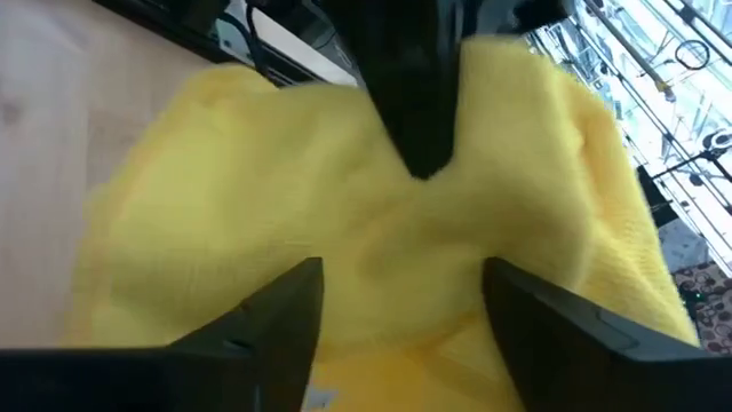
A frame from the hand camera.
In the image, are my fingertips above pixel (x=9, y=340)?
yes

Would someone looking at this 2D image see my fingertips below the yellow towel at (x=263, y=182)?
yes

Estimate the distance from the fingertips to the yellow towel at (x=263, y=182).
approx 5.2 centimeters

